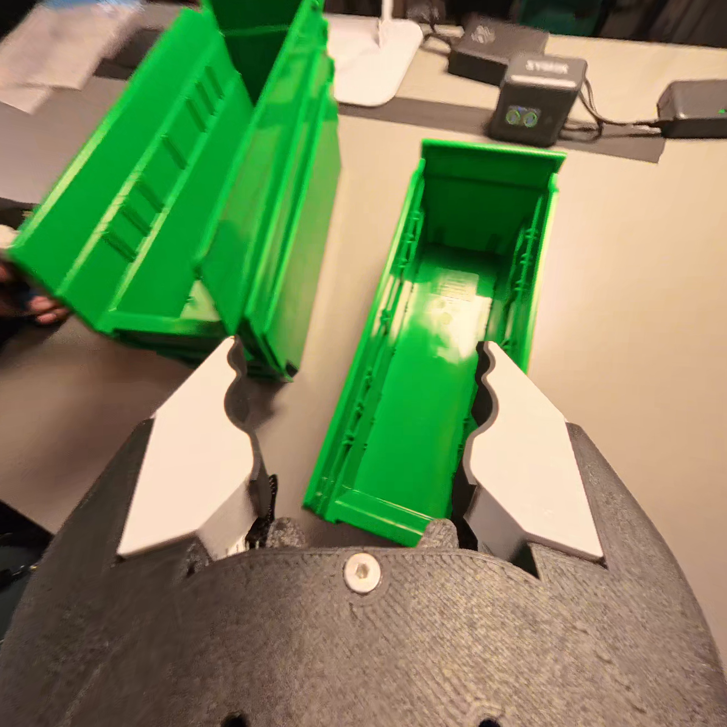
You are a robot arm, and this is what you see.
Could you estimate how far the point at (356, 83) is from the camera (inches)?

16.3 in

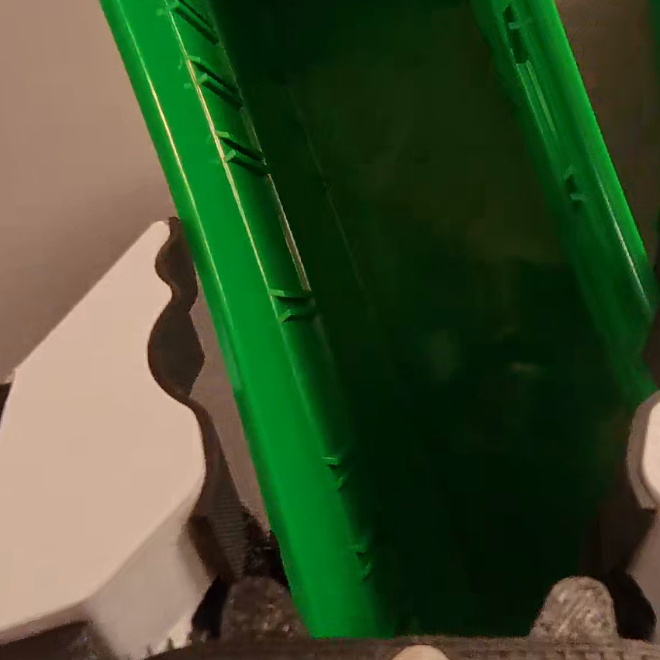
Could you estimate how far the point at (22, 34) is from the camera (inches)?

13.6 in

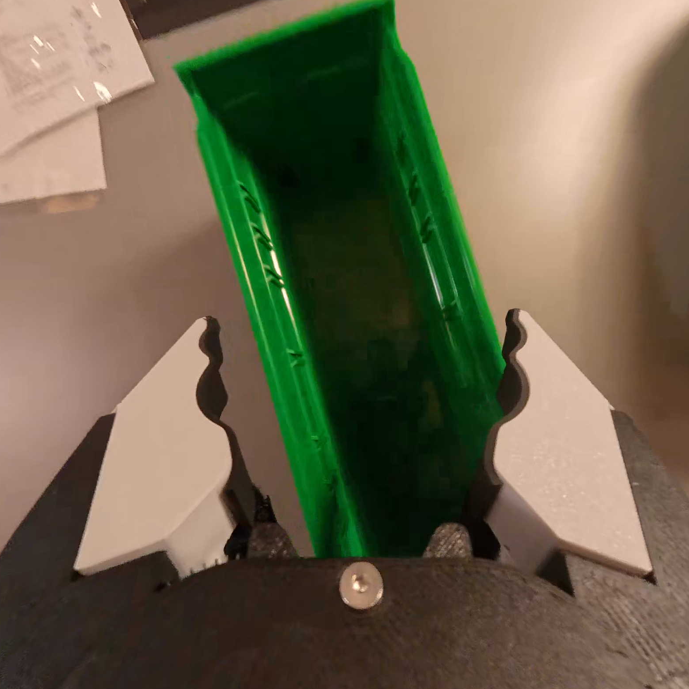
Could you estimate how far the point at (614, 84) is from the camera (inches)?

9.5 in

